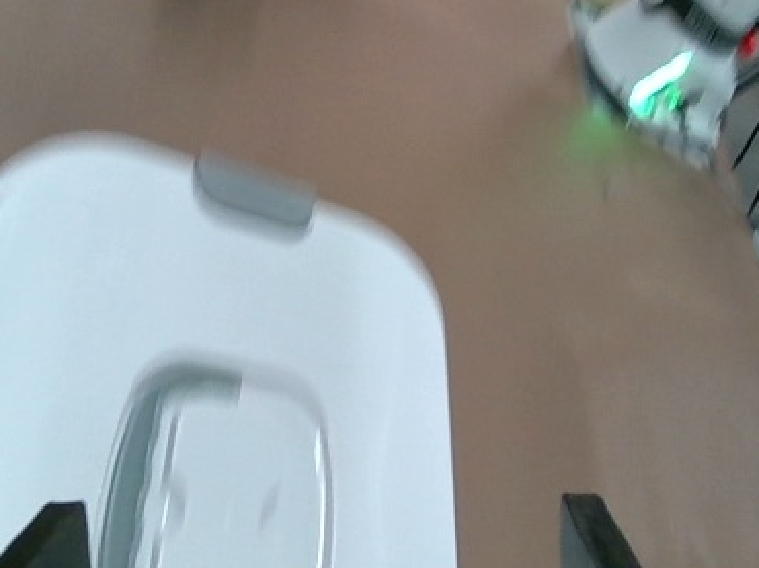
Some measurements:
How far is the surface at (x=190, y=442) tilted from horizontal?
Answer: 2 deg
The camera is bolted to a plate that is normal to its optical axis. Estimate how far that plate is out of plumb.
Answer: 48 deg
